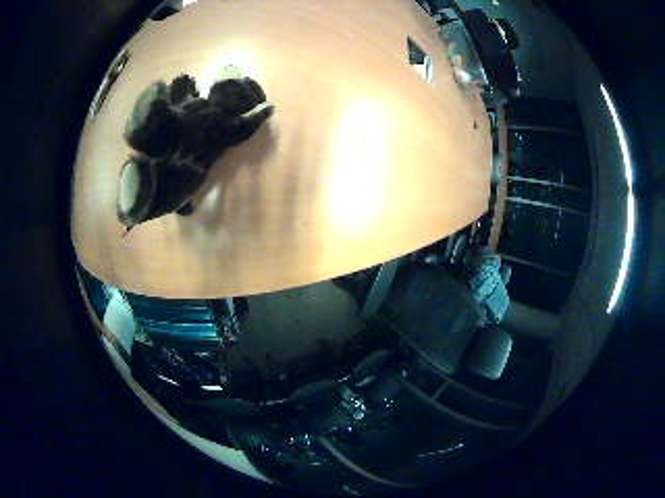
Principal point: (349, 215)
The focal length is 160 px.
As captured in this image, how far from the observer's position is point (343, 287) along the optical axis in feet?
1.823

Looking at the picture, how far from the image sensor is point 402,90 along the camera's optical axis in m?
0.353

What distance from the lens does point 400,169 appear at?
0.391 metres

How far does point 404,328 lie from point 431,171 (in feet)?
1.881

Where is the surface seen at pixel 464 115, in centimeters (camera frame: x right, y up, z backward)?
(66.3, 55.5, -67.3)

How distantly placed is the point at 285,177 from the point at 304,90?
0.157m

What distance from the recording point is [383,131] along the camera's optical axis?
1.108 feet

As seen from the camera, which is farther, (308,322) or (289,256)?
(308,322)

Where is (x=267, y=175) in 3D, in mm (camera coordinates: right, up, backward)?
(-126, 55, -219)

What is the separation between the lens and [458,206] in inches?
28.36

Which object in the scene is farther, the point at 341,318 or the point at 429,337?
the point at 341,318

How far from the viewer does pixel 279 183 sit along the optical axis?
0.233 m

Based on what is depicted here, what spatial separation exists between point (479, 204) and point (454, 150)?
0.838 m

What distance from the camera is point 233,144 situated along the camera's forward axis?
0.146 meters

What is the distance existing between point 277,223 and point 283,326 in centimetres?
145.7

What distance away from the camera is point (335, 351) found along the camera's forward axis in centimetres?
158.8

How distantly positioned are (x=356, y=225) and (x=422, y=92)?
0.491 metres

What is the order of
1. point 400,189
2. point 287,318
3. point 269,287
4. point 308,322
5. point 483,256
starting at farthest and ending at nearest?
point 308,322 > point 287,318 > point 483,256 > point 400,189 > point 269,287

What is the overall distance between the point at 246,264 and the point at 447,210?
0.746 m

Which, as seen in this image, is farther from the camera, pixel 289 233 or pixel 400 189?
pixel 400 189

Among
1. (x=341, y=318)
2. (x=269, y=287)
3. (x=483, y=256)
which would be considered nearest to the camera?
(x=269, y=287)

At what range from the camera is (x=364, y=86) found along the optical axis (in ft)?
0.936

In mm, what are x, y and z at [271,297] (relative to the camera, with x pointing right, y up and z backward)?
(-622, -688, -1061)
